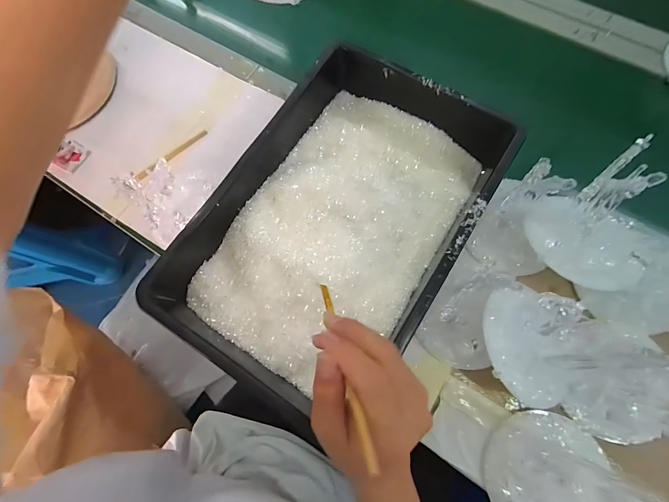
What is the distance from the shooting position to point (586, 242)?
346mm

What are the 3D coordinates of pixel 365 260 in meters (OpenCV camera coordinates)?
(0.040, 0.011, 0.420)

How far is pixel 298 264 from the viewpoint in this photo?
0.407 meters

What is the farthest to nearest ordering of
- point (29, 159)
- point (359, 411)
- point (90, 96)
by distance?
point (90, 96) → point (29, 159) → point (359, 411)

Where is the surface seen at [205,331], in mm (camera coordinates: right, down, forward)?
(-151, 94, 387)

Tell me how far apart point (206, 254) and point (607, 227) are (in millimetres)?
454

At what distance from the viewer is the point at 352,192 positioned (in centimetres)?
44.2

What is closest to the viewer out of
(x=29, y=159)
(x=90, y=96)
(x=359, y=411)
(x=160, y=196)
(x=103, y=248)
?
(x=359, y=411)

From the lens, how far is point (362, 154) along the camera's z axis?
454 mm

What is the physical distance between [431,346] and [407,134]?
286mm

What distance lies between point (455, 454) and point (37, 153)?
1.572 ft

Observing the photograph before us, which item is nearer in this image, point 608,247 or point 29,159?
point 29,159

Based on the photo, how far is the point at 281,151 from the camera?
449mm

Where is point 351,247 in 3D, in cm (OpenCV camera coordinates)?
(2.3, -0.5, 42.6)

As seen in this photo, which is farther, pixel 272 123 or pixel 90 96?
pixel 90 96

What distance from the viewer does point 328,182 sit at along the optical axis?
43.6cm

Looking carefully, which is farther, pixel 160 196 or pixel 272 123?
pixel 160 196

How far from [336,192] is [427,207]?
122mm

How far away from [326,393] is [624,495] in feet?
0.982

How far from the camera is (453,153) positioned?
448 millimetres

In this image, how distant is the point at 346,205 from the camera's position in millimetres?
438

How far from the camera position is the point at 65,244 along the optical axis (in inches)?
44.63

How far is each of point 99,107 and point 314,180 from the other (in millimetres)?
387
